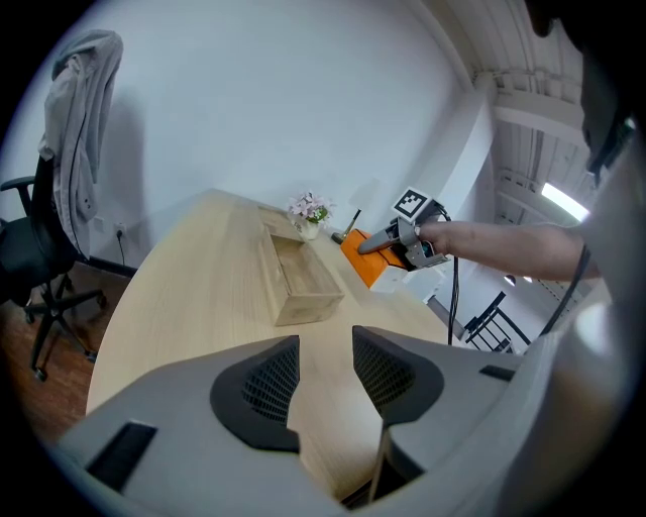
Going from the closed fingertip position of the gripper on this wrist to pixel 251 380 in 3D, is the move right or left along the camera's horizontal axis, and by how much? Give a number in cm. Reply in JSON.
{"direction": "left", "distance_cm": 3.9}

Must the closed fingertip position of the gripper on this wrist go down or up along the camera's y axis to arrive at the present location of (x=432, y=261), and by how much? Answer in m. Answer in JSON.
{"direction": "up", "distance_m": 0.047}

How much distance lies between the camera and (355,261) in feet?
1.158

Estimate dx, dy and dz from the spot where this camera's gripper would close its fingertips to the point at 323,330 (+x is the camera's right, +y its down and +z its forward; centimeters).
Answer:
(-1.3, 8.6, 16.3)

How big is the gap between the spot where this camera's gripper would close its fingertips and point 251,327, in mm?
162

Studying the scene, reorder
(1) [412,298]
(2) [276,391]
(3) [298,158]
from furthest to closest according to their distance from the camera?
1. (3) [298,158]
2. (1) [412,298]
3. (2) [276,391]

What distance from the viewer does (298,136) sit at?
635mm

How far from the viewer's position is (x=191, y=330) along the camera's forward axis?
0.148 m

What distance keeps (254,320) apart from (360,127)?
102.3 cm

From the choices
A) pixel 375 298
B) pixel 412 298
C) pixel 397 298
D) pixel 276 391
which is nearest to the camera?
pixel 276 391

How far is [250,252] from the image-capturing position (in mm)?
358

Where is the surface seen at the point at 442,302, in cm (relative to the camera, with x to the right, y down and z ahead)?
(287.8, 111.6, 314.3)

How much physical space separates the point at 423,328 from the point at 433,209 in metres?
0.418

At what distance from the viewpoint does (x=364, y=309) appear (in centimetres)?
39.7

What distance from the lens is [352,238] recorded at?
378 millimetres

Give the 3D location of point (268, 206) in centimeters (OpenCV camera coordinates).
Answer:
(-30.0, -26.9, 75.4)

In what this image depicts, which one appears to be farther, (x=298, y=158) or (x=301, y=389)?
(x=298, y=158)

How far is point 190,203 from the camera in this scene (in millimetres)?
576

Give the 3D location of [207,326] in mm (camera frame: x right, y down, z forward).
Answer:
(-162, 95, 167)

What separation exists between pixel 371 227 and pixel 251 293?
3.549 ft

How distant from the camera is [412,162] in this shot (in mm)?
951

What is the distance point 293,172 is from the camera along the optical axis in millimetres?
727

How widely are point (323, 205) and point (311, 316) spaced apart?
422 mm

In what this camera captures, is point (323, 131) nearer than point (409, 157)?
Yes

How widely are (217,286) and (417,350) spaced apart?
0.288 m

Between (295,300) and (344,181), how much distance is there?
85.4 centimetres

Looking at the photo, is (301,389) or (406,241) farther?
(406,241)
